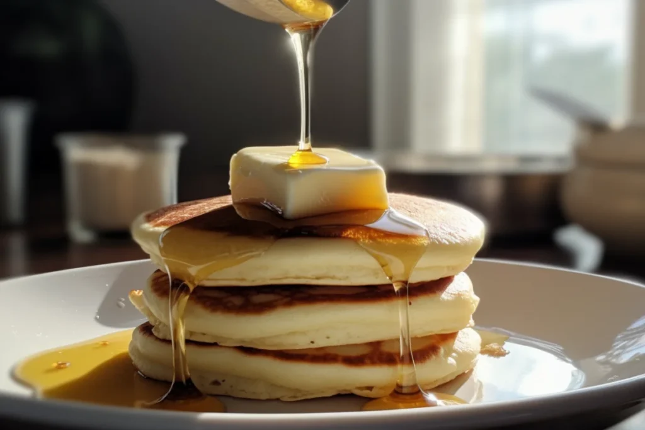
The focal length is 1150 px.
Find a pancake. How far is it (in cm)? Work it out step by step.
Position in the image: (320, 250)
Opposite edges: (134, 237), (480, 247)
Apparent size = sqrt((480 - 134)^2 + (247 - 237)^2) = 346 px
Actual size: about 10.6 cm
Depth = focal length * actual size / apparent size = 1150 * 10.6 / 346 = 35.2 cm
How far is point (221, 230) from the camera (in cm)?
34.2
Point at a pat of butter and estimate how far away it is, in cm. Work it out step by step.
Position in the image: (306, 182)
Opposite edges: (230, 175), (386, 189)
Apparent size = sqrt((386 - 230)^2 + (189 - 175)^2) = 157 px
Actual size: about 4.9 cm
Depth = focal length * actual size / apparent size = 1150 * 4.9 / 157 = 35.9 cm
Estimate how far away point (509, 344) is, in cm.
40.7
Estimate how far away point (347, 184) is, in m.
0.35
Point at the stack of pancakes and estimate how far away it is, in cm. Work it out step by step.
Position in the image: (313, 313)
Opposite edges: (135, 330), (478, 299)
Apparent size = sqrt((478 - 135)^2 + (330 - 299)^2) = 344 px
Actual size: about 10.7 cm
Depth = focal length * actual size / apparent size = 1150 * 10.7 / 344 = 35.8 cm
